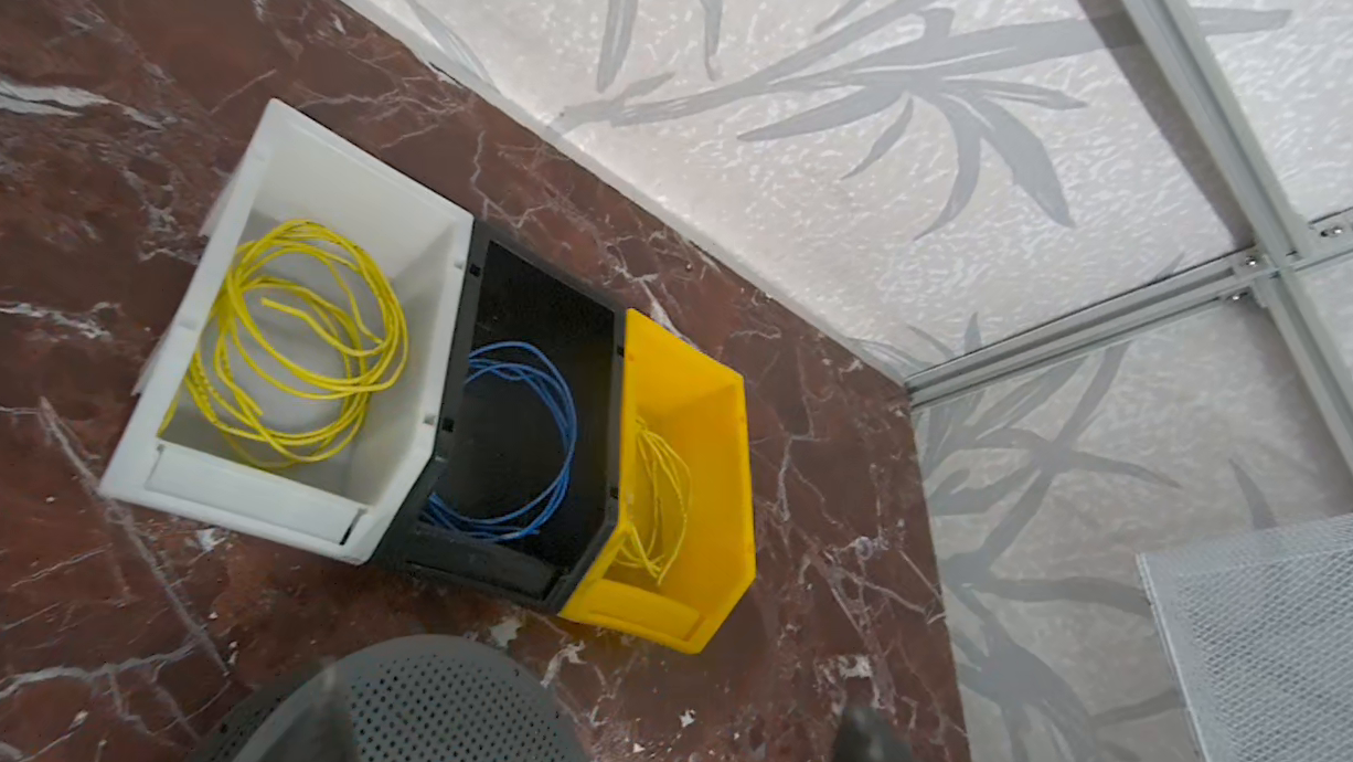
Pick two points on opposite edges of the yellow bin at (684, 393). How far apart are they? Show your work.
Physical size ~ 18.5 cm
Edges: (648, 638), (710, 359)
Size in pixels = sqrt((710 - 648)**2 + (638 - 359)**2) = 286 px
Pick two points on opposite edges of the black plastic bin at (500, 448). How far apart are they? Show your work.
Physical size ~ 18.2 cm
Edges: (480, 587), (574, 278)
Size in pixels = sqrt((574 - 480)**2 + (587 - 278)**2) = 323 px
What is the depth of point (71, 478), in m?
0.326
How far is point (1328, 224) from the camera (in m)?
0.701
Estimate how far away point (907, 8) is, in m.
0.567
